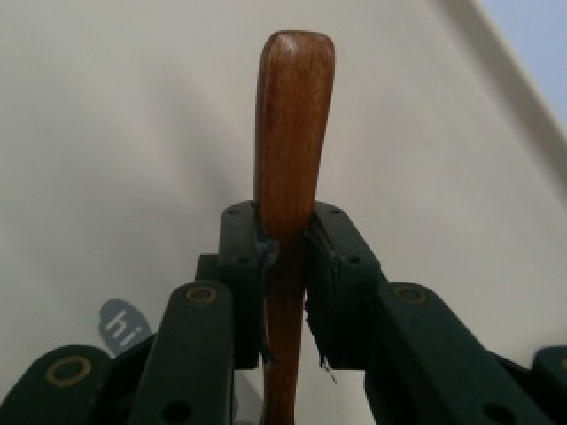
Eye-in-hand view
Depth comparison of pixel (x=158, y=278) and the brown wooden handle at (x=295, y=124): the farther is pixel (x=158, y=278).
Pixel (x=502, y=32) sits 0.166 m from the camera.
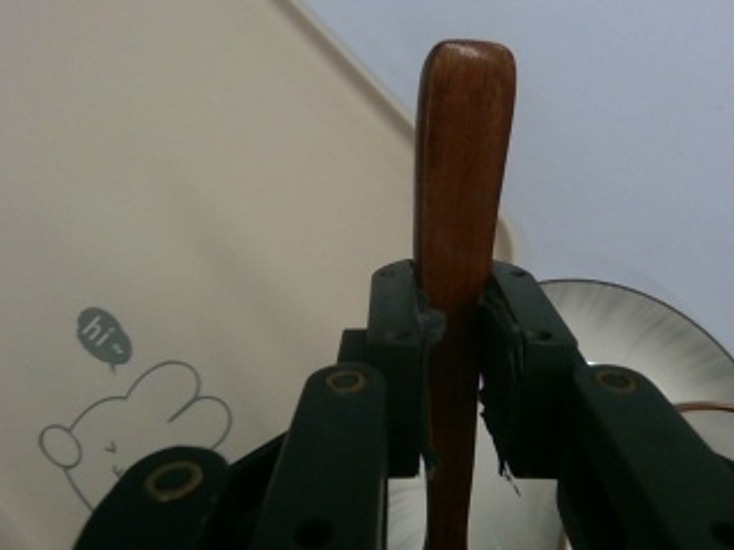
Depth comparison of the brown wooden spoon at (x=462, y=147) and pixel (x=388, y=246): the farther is pixel (x=388, y=246).
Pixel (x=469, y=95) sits 0.081 m from the camera.
